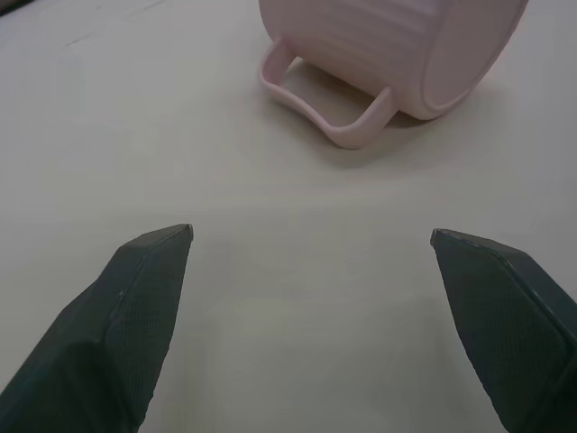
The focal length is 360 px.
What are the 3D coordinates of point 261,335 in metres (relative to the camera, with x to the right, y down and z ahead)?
(-0.009, 0.037, 0.113)

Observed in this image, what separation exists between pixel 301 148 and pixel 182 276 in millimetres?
98

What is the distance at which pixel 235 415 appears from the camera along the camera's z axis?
9.8 centimetres

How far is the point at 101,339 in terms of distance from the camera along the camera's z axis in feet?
0.185

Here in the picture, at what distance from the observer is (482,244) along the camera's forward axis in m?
0.079

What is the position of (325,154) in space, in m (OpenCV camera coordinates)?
(0.017, -0.029, 0.167)

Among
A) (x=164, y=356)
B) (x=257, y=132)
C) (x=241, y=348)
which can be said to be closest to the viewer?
(x=164, y=356)

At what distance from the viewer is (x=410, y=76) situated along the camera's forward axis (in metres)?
0.134

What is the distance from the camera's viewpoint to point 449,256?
0.303ft

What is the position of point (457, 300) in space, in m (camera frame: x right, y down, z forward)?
(0.042, 0.021, 0.087)

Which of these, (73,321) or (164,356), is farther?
(164,356)

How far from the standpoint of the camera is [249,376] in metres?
0.105

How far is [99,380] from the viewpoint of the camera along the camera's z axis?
2.29 inches

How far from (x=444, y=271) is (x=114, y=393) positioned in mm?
81

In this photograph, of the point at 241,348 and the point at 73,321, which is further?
the point at 241,348

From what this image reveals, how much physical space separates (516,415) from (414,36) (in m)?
0.115

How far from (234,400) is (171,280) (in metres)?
0.042

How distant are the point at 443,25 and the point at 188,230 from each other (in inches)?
4.15

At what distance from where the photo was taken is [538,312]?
61mm

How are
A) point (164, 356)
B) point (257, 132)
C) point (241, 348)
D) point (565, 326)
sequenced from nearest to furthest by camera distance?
1. point (565, 326)
2. point (164, 356)
3. point (241, 348)
4. point (257, 132)

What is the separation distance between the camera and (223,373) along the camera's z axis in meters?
0.104

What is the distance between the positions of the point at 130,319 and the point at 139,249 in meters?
0.016

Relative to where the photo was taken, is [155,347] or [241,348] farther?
[241,348]
